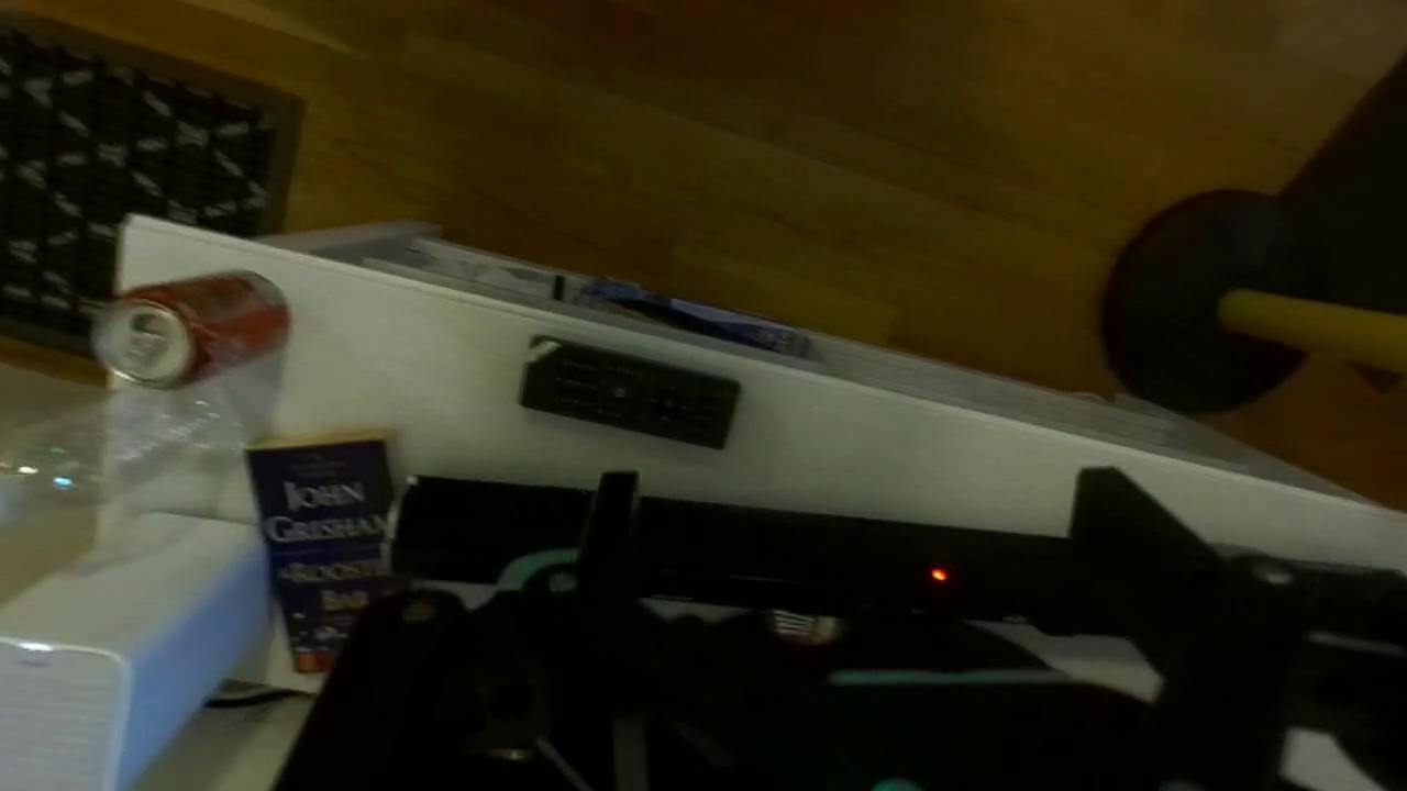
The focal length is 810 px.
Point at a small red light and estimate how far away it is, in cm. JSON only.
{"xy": [940, 574], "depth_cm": 59.0}
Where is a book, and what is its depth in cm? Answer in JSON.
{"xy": [324, 538], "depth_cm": 62.2}
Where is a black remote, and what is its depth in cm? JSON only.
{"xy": [629, 392], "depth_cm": 61.1}
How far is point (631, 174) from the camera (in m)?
1.201
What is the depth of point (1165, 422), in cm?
121.9
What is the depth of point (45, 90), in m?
1.152
